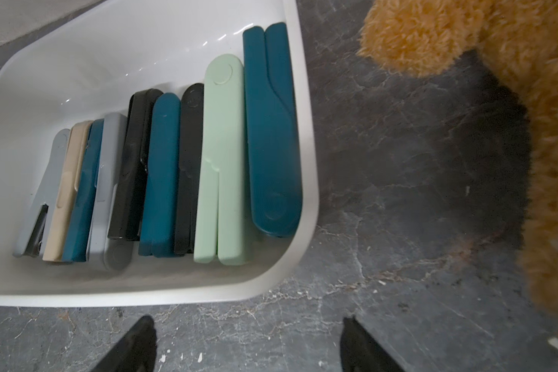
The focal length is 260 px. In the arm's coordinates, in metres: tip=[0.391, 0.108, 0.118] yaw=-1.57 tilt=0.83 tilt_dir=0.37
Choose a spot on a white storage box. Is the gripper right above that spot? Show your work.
White storage box: at (146, 40)
Where the gripper would land: (304, 298)
Error right in the image ≈ -0.142 m
Error up in the image ≈ 0.227 m
Image right, in the arm's axes = (cos(yaw), sin(yaw)) = (cos(-1.57), sin(-1.57)) = (0.001, -1.000)
Image up, in the arm's axes = (-sin(yaw), cos(yaw)) = (1.000, 0.001)
Move = error right * image right + error up * image up = -0.142 * (0.001, -1.000) + 0.227 * (1.000, 0.001) = (0.227, 0.142) m
New position = tip + move = (0.391, 0.108) + (0.227, 0.142) = (0.618, 0.250) m
Distance to move = sqrt(0.227^2 + 0.142^2) = 0.268 m
Lined up (within 0.02 m)? 0.268 >= 0.02, so no
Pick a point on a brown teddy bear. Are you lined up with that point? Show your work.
Brown teddy bear: at (539, 10)
Where the gripper would land: (304, 298)
Error right in the image ≈ 0.130 m
Error up in the image ≈ 0.131 m
Image right, in the arm's axes = (cos(yaw), sin(yaw)) = (cos(-1.57), sin(-1.57)) = (0.001, -1.000)
Image up, in the arm's axes = (-sin(yaw), cos(yaw)) = (1.000, 0.001)
Move = error right * image right + error up * image up = 0.130 * (0.001, -1.000) + 0.131 * (1.000, 0.001) = (0.131, -0.130) m
New position = tip + move = (0.391, 0.108) + (0.131, -0.130) = (0.522, -0.022) m
Distance to move = sqrt(0.131^2 + (-0.130)^2) = 0.185 m
Lined up (within 0.02 m)? 0.185 >= 0.02, so no
